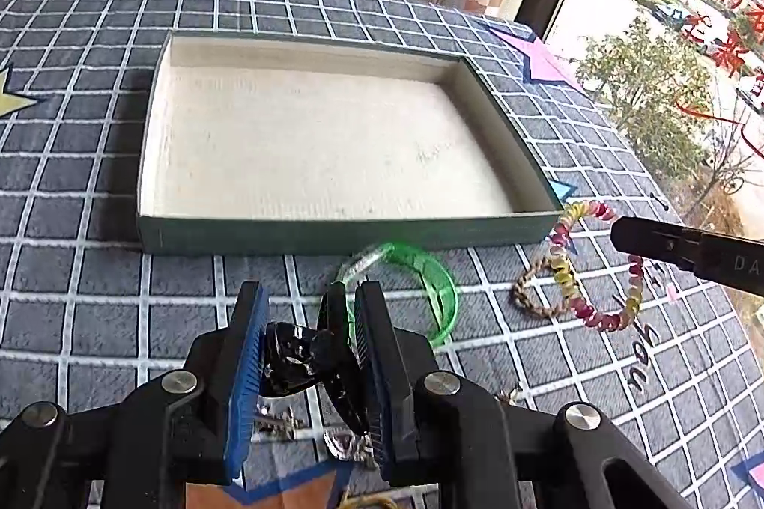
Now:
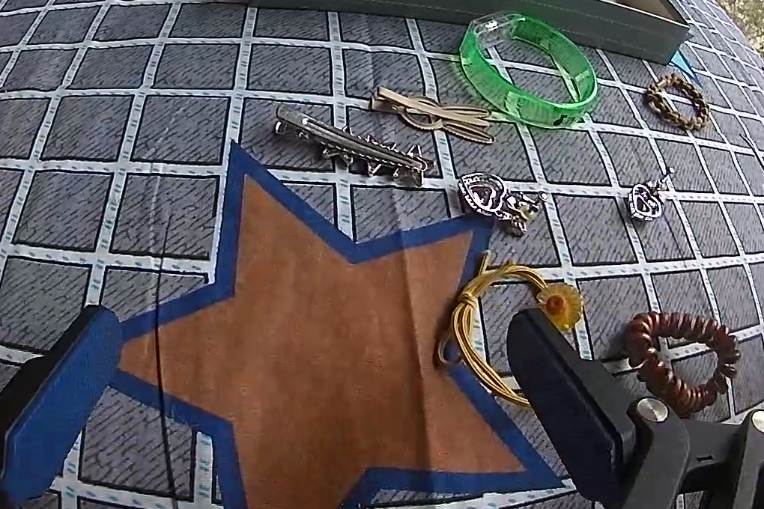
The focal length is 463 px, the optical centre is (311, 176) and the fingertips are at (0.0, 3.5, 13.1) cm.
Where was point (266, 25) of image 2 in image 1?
[159, 279]
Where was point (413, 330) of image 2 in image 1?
out of view
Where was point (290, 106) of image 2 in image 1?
[185, 375]
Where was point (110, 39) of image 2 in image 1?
[27, 290]
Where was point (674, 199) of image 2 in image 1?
[527, 397]
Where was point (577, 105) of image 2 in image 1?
[438, 331]
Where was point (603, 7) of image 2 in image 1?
[469, 222]
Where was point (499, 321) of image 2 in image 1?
out of view
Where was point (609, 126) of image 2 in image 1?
[469, 341]
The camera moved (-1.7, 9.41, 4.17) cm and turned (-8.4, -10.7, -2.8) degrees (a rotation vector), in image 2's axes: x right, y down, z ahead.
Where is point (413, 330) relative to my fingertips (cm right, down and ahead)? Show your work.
Same point in image 1: out of view, so can't triangulate
Depth by eye ≈ 14.0 cm
Right of the camera ≈ 3.3 cm
Down from the camera ≈ 4.9 cm
Offset = (right, down, depth) - fingertips = (3.3, 4.9, 14.0) - (0.0, 3.5, 13.1) = (3.3, 1.4, 0.9) cm
If I closed now, would that point be between the fingertips? maybe
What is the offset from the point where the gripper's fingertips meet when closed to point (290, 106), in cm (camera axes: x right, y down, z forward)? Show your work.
Same point in image 1: (185, 375)
Lens distortion: too large to triangulate
Depth by eye ≈ 19.1 cm
Right of the camera = (x - centre x) · depth / focal length = (290 - 311) · 19.1 / 463 = -0.9 cm
Down from the camera = (y - centre y) · depth / focal length = (106 - 176) · 19.1 / 463 = -2.9 cm
Offset = (right, down, depth) - fingertips = (-0.9, -2.9, 19.1) - (0.0, 3.5, 13.1) = (-0.9, -6.4, 6.0) cm
If I closed now, would that point be between the fingertips? no
